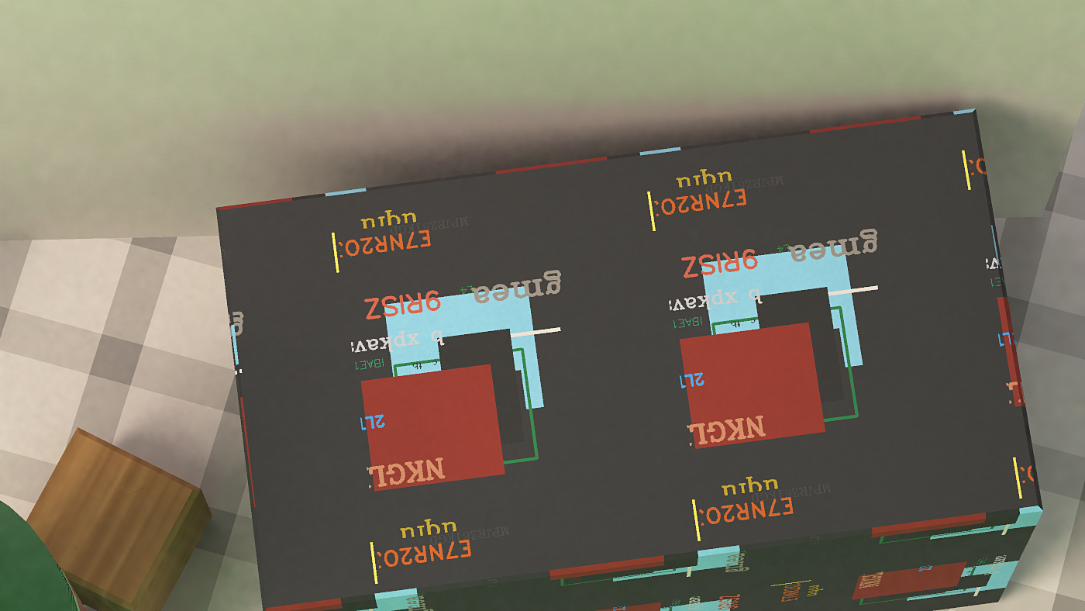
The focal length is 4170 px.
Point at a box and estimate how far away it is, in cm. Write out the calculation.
Location: (638, 382)
Opposite edges: (244, 452), (1016, 351)
Size in the image = √((1016 − 244)² + (452 − 351)²) = 779 px
Real size ≈ 12.7 cm
Depth = focal length × real size ÷ size in the image = 4170 × 12.7 ÷ 779 = 68.0 cm
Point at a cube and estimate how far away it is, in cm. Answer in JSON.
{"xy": [118, 525], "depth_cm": 72.8}
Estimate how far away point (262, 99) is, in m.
0.69
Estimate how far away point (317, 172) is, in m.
0.73
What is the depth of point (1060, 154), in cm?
72.9
